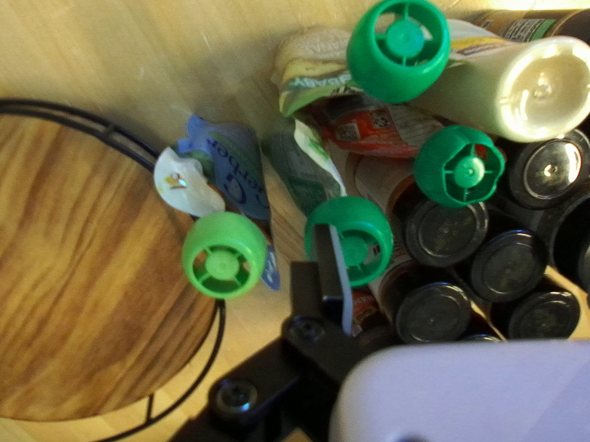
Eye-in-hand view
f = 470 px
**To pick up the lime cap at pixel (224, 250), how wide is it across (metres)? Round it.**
0.03 metres or so.

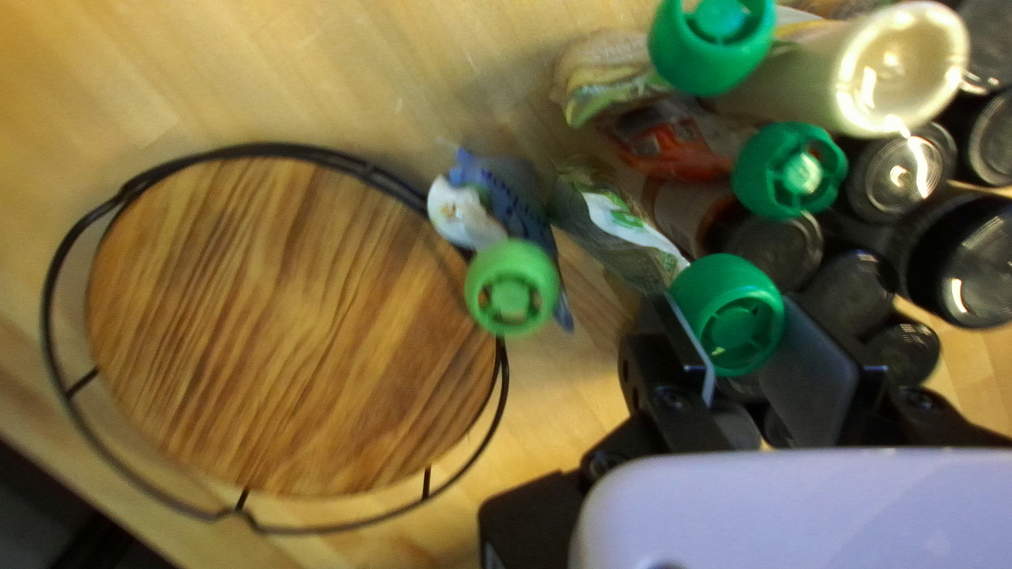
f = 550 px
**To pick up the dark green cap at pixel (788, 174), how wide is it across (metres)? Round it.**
0.03 metres or so.

